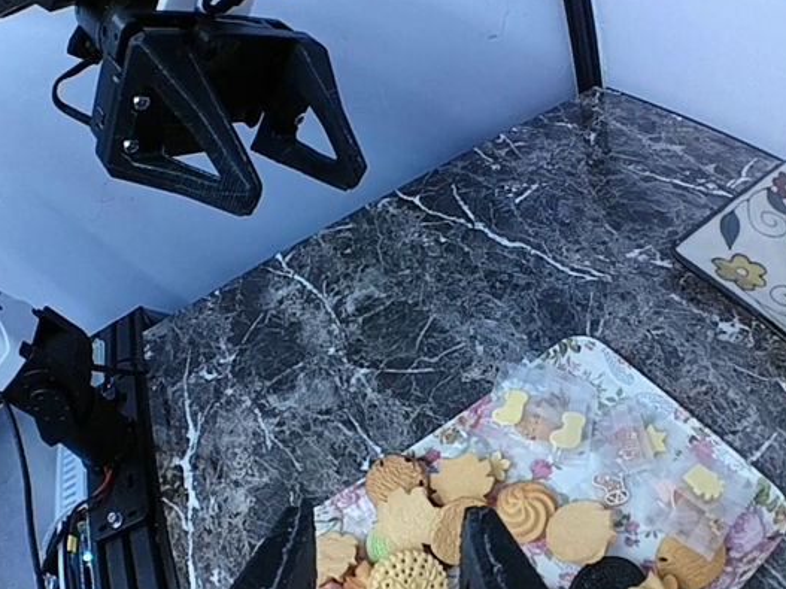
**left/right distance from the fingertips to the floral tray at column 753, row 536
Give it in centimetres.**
Right: 21.8 cm.

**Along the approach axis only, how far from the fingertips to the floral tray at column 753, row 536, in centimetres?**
7.0 cm.

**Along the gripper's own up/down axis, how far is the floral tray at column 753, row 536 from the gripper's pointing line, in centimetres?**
Down: 15.2 cm.

